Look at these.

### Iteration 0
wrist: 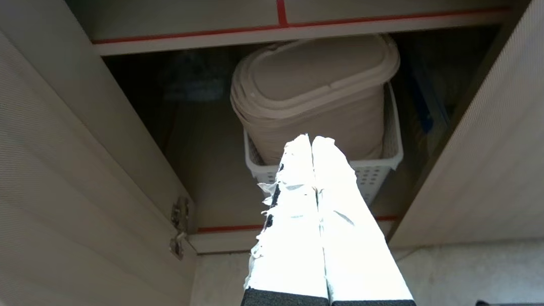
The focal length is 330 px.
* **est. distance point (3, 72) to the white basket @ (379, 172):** 49.4 centimetres
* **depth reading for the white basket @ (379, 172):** 54.7 centimetres
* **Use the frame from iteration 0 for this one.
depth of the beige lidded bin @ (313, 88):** 45.6 centimetres

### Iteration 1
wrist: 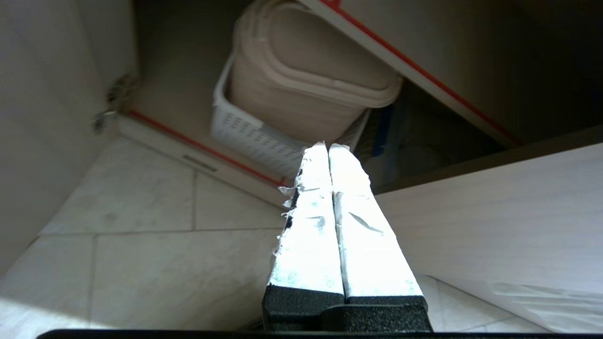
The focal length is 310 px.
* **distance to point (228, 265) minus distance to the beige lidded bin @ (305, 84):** 28.9 centimetres

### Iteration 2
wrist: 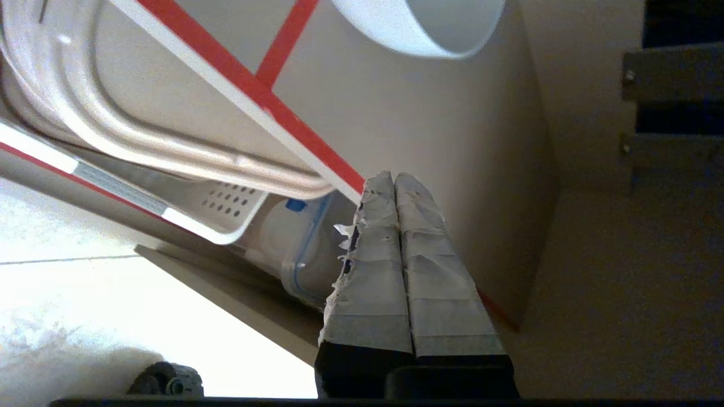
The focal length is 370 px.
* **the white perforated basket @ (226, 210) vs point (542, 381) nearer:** the white perforated basket @ (226, 210)
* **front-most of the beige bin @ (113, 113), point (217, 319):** the beige bin @ (113, 113)
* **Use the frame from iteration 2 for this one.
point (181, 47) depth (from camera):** 13.3 centimetres

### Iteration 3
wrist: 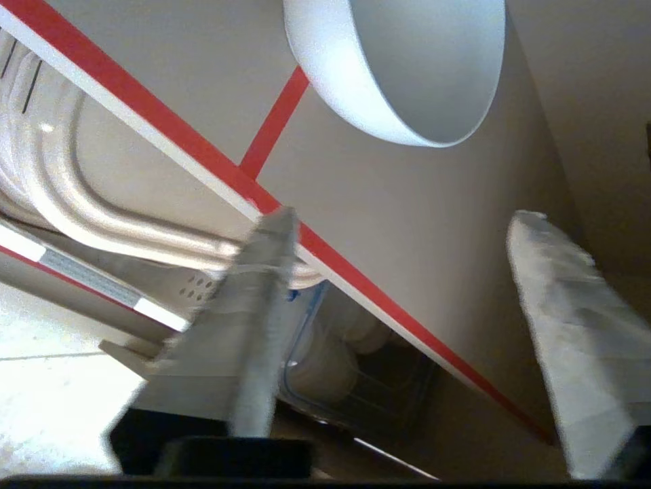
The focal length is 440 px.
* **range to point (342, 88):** 15.6 centimetres
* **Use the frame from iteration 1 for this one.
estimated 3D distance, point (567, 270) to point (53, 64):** 69.5 centimetres
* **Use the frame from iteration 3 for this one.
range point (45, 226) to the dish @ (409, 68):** 29.8 centimetres

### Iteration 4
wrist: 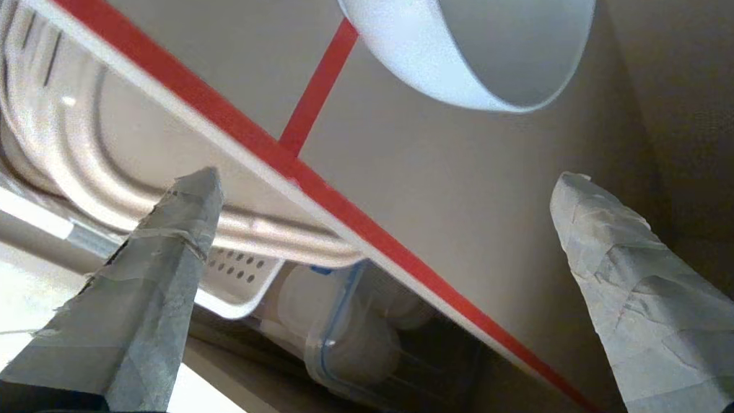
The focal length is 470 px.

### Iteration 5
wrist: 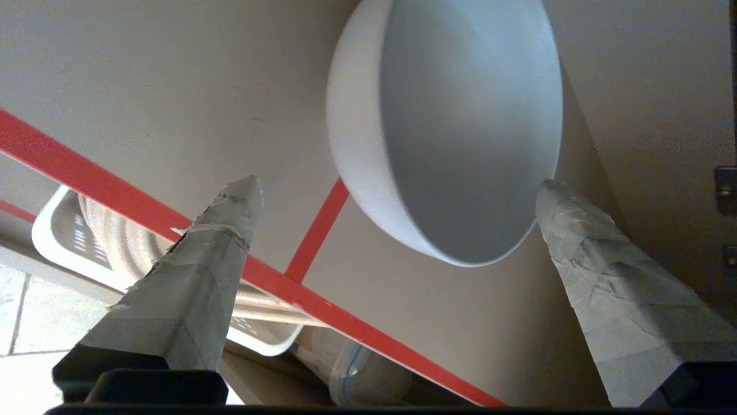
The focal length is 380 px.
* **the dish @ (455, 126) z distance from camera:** 16.8 centimetres
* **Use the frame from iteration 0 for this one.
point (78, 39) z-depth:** 36.6 centimetres
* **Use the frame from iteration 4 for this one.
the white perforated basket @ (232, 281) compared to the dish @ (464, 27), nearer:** the dish
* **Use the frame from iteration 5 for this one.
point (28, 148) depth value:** 10.0 centimetres
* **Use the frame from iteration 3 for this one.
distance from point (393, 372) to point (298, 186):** 44.5 centimetres
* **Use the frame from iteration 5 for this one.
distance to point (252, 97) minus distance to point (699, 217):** -23.2 centimetres
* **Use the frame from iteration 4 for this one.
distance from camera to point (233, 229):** 25.9 centimetres
